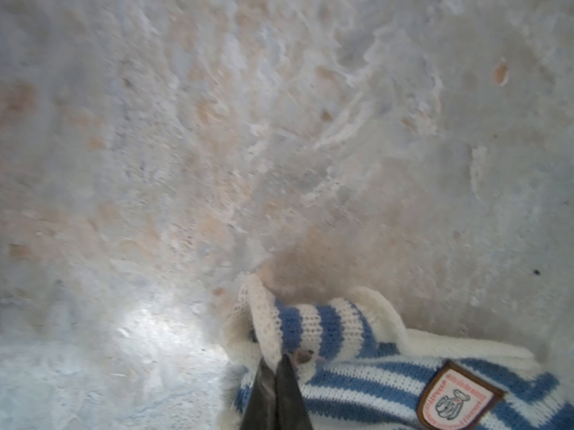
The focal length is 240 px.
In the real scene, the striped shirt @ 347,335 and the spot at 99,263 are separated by twelve centimetres, point to point.
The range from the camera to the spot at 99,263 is eleven centimetres.
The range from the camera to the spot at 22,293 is ten centimetres.
